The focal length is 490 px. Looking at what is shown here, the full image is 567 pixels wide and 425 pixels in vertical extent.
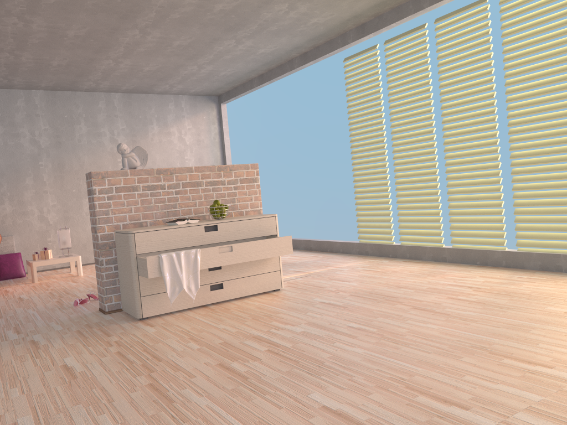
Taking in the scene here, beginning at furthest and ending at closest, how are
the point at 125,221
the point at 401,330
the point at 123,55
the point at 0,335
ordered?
the point at 123,55, the point at 125,221, the point at 0,335, the point at 401,330

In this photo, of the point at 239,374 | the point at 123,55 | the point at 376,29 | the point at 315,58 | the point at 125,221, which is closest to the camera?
the point at 239,374

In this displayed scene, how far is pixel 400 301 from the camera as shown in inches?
126

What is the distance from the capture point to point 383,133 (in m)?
5.10

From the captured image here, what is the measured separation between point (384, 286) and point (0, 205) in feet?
17.3

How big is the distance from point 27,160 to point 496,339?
6330 mm

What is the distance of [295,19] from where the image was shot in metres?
4.83

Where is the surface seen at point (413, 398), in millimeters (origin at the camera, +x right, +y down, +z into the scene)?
(465, 667, 1759)

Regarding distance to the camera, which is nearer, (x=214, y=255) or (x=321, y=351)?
(x=321, y=351)

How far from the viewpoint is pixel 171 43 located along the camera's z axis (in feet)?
17.2

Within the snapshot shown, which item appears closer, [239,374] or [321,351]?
[239,374]

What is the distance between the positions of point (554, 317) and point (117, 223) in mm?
2921

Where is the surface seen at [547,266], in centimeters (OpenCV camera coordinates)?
(202, 41, 375)

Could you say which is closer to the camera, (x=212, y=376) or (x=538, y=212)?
(x=212, y=376)

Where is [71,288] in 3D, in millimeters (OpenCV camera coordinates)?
(-2174, 774, 5027)

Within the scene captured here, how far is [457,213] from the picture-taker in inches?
174

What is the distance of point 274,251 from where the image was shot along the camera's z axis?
3.64m

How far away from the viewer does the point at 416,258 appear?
4848 mm

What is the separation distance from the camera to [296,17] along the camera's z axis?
481cm

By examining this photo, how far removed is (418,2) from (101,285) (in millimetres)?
3704

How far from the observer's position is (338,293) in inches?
143

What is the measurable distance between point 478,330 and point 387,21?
3.46 meters

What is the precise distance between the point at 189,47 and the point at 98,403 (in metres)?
4.34
